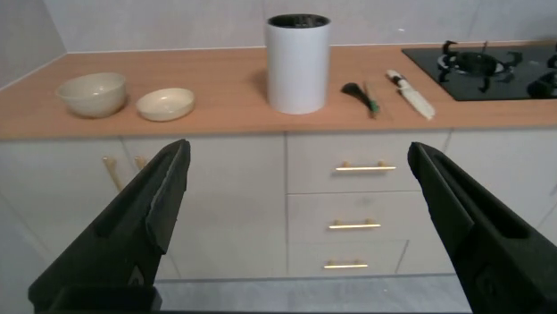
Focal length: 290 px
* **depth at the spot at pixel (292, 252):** 920 mm
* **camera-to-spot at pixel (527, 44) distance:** 1020 mm
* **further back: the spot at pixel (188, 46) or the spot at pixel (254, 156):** the spot at pixel (188, 46)
